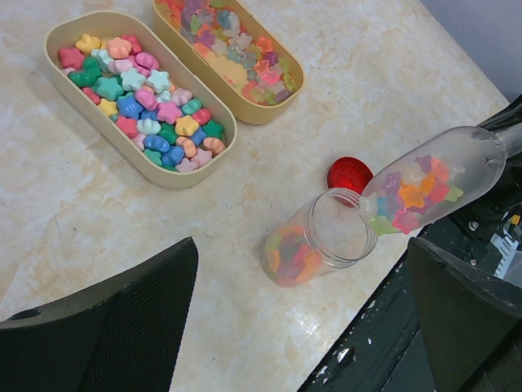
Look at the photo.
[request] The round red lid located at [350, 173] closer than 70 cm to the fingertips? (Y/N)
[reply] Y.
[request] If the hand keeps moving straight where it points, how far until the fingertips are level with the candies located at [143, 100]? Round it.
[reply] Approximately 21 cm.
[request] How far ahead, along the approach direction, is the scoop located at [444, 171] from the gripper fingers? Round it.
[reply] Approximately 10 cm.
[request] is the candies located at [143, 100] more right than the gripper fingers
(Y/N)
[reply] N.
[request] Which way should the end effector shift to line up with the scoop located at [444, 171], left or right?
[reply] Right.
